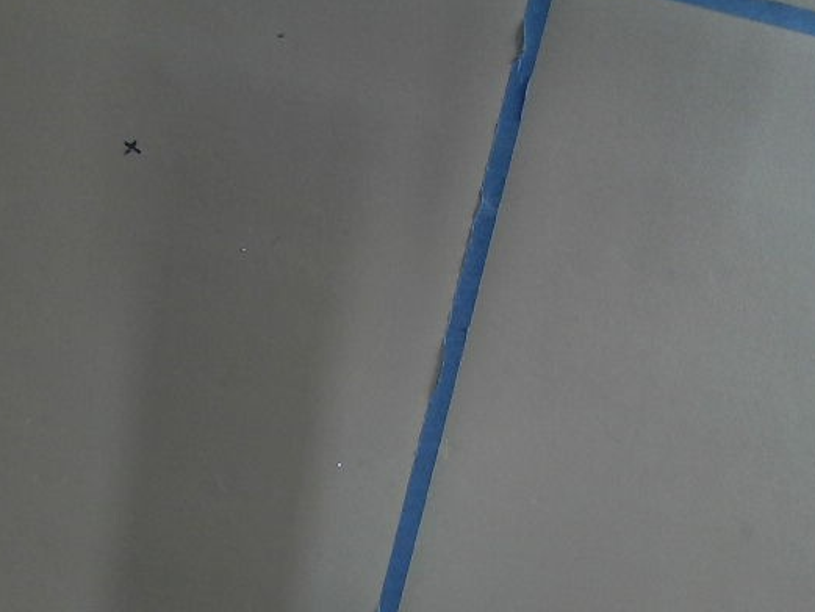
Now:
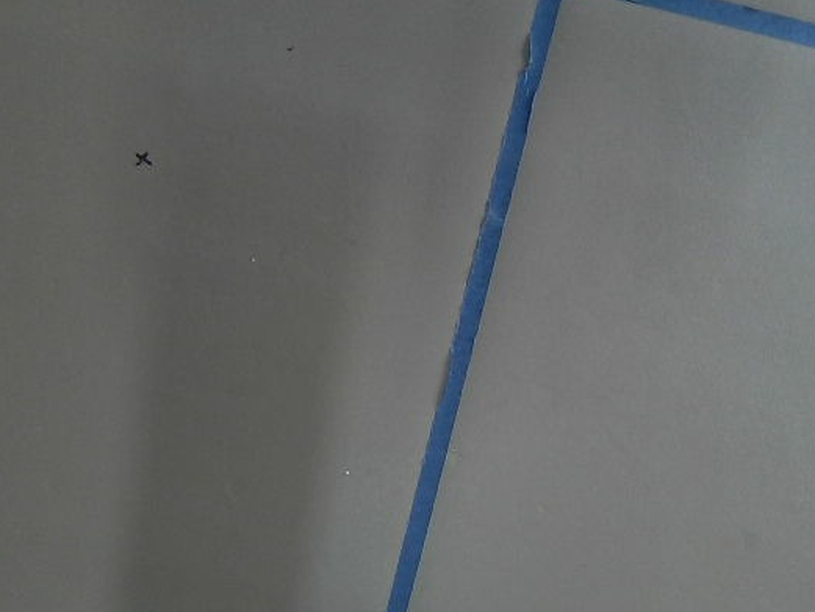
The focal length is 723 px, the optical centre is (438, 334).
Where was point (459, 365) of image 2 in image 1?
[452, 356]
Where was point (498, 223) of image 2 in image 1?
[491, 212]
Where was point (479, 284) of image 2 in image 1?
[472, 274]
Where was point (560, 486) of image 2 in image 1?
[554, 477]
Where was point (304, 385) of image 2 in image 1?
[295, 377]
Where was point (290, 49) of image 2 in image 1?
[280, 35]
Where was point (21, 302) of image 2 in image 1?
[8, 293]
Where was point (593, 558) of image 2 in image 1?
[587, 550]
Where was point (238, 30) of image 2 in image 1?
[228, 16]
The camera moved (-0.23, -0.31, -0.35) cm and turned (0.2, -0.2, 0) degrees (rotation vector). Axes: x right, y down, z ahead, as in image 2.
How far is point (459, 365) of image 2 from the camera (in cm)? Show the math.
Same point in image 1: (452, 356)
Lens distortion: small
With the camera's turn undone = (452, 356) rotated by (-0.2, 0.2, 0) degrees = (455, 359)
Parallax in y = 359 - 365 = -6 px, too small to triangulate
Depth: about 34.7 cm
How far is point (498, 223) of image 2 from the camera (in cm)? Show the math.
Same point in image 1: (491, 212)
Lens distortion: small
With the camera's turn undone = (491, 212) rotated by (-0.2, 0.2, 0) degrees = (494, 215)
Parallax in y = 215 - 223 = -8 px, too small to triangulate
Depth: about 33.8 cm
